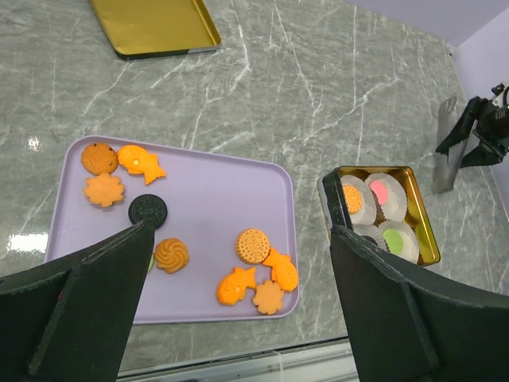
Question: Does the black cookie at (147,206) fall outside a 64 cm radius around the gripper's fingertips? Answer yes or no.
Answer: no

Question: which way must the orange cookie at (99,159) travel sideways to end up centred in the photo?
Answer: right

Question: If you use the orange cookie at (99,159) as a reference, is the purple tray at (216,195) on the left or the right in the photo?
Answer: right

Question: Will the fingertips go beyond the orange cookie at (99,159) if the gripper is pushed forward 9 cm? Answer yes or no.
Answer: no

Question: Is 37 cm forward too far, in the sense that the gripper's fingertips would go past the purple tray at (216,195)? Answer yes or no.
Answer: yes

